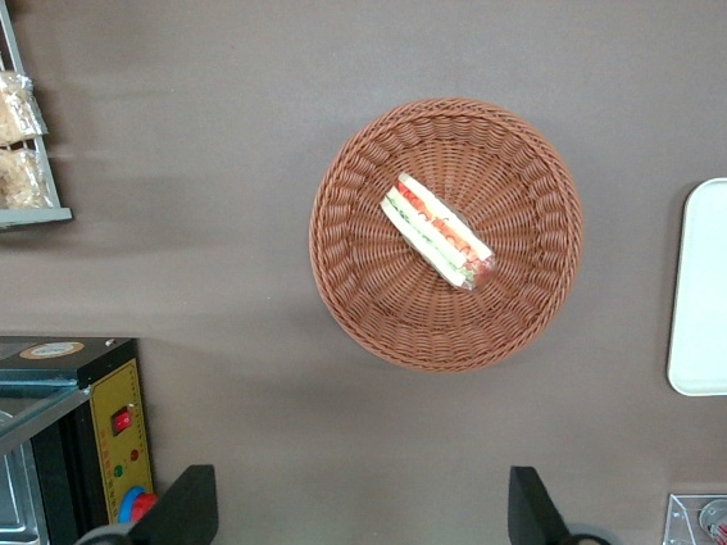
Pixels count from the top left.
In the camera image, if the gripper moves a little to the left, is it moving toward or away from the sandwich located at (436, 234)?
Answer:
Away from
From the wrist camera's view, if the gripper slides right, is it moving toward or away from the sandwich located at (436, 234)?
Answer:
Toward
